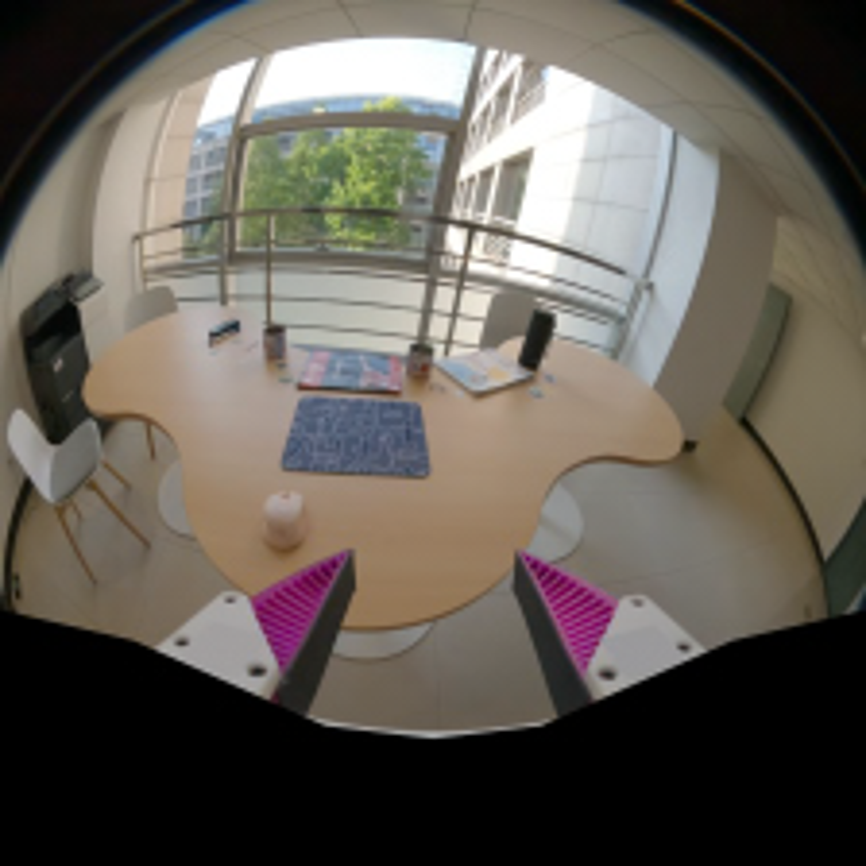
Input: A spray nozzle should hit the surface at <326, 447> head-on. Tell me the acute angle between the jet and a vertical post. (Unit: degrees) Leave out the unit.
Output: 1
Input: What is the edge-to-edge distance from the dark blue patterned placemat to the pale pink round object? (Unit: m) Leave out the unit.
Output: 0.083
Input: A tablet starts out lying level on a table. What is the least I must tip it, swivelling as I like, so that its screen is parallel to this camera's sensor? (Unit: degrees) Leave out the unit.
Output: 51
